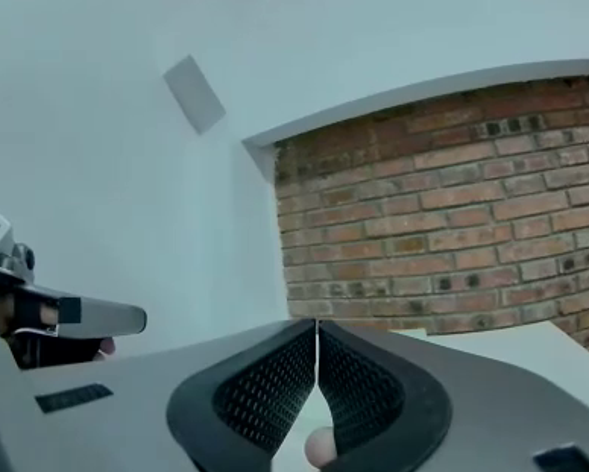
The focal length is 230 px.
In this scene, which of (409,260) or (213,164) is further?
(213,164)

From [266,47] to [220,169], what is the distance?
0.461m

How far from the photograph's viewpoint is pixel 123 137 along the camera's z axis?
515 millimetres

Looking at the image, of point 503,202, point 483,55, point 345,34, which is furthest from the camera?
point 345,34

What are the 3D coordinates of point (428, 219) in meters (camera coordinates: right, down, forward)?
(0.362, -0.038, 0.558)

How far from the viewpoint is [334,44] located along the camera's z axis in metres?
0.522

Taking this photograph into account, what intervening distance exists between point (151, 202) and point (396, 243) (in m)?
0.686

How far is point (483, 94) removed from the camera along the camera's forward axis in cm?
44.8

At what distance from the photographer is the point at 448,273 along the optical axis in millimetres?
534

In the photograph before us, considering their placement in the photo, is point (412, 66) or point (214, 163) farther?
point (214, 163)

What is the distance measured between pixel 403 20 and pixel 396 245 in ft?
2.106

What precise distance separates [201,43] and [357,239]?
849 millimetres

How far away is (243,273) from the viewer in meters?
0.663

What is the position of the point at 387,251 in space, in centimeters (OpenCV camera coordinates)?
(26.1, 4.7, 61.7)

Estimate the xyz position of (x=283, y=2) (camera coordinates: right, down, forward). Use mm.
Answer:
(-72, -868, 609)

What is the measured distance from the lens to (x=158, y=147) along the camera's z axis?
603 mm

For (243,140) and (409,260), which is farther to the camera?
(243,140)

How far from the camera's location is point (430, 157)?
547 millimetres

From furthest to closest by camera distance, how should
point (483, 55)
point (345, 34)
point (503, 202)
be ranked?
point (345, 34)
point (503, 202)
point (483, 55)

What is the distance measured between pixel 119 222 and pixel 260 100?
532 millimetres

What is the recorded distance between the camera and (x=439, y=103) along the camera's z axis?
51.8 cm

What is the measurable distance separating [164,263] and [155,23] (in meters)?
0.799

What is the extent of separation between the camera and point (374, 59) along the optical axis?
47.0cm
